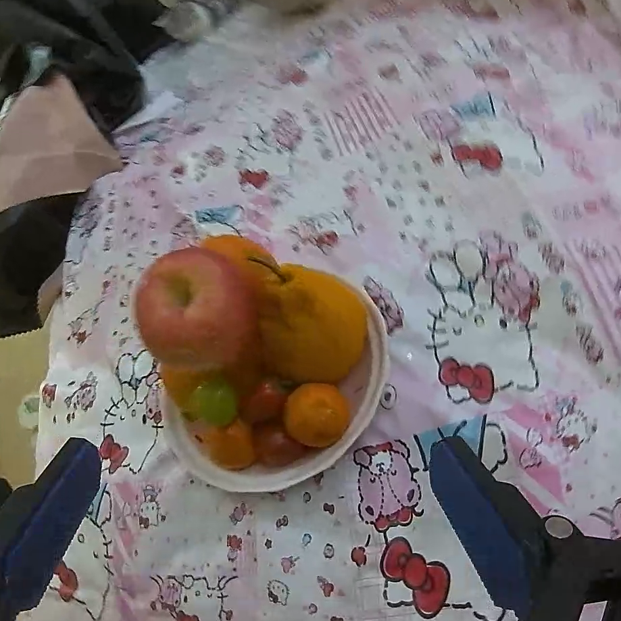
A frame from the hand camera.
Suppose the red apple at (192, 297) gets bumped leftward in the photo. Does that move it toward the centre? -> no
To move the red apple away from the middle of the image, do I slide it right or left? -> left
